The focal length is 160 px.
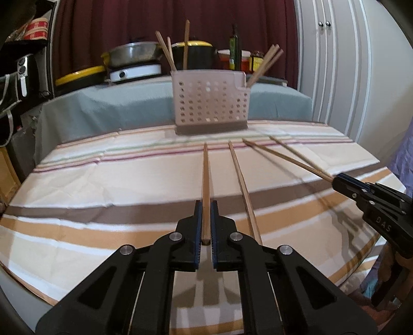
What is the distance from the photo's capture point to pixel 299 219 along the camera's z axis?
0.16 m

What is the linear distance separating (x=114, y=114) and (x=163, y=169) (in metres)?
0.42

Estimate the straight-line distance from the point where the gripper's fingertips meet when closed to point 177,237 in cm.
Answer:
5.8

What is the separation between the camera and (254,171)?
0.801 feet

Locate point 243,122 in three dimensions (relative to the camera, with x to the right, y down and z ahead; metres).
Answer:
(0.096, -0.114, 0.395)

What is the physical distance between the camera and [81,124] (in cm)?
48.5

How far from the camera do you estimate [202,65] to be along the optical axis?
2.023 feet

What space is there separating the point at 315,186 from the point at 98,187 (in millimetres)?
341

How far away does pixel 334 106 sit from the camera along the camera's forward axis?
700 mm

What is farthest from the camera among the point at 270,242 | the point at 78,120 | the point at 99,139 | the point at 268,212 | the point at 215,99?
the point at 78,120

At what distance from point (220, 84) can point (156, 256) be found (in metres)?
0.34

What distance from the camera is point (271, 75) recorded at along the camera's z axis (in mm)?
940

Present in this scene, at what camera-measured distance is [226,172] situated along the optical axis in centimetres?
24.3

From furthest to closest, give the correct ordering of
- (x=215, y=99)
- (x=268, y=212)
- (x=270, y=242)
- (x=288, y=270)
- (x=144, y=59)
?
(x=144, y=59)
(x=215, y=99)
(x=268, y=212)
(x=270, y=242)
(x=288, y=270)

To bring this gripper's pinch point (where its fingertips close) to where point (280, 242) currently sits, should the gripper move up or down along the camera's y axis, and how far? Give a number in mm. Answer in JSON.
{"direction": "down", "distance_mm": 44}

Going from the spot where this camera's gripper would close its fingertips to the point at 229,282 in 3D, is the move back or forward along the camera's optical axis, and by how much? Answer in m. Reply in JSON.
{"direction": "back", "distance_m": 0.020}

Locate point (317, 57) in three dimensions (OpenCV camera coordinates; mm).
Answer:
(757, -743, 688)

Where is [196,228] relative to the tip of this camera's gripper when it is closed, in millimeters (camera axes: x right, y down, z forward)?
(-6, 0, -44)

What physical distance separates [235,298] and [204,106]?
0.35 m

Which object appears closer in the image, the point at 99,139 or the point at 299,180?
the point at 299,180

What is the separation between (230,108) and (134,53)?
493 mm

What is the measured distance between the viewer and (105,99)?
0.47 meters

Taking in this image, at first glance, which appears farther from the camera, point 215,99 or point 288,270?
point 215,99

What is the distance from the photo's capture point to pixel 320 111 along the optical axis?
829 millimetres

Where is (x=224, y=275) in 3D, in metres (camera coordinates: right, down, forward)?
(0.016, 0.095, 0.116)

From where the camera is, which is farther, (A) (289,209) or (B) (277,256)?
(A) (289,209)

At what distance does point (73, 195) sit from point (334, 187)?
38.0cm
